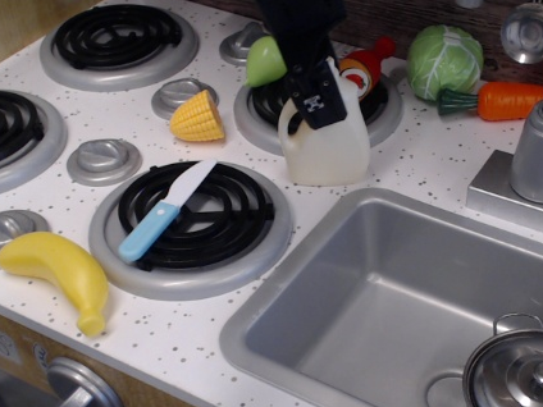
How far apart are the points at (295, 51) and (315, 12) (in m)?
0.026
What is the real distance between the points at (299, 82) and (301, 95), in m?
0.011
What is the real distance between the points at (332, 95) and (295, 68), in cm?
3.6
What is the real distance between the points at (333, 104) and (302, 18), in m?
0.060
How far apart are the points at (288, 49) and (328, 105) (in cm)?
5.0
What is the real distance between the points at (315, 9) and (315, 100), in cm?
5.3
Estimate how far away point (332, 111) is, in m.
0.512
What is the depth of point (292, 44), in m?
0.470
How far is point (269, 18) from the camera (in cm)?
46.2
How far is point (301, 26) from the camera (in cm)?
47.1
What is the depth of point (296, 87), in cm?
47.7
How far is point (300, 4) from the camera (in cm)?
45.8
